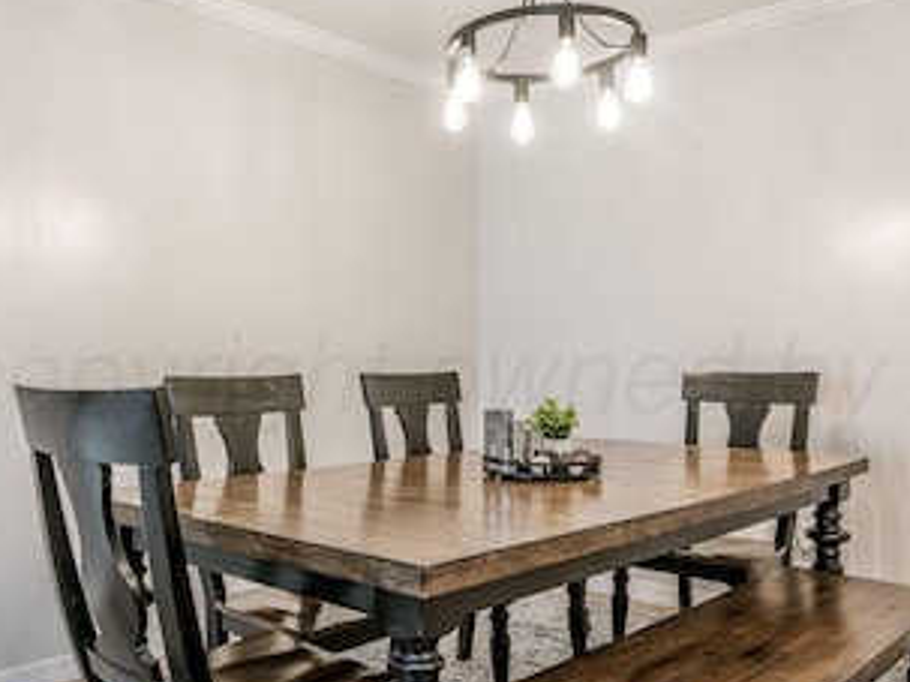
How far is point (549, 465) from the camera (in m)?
2.221
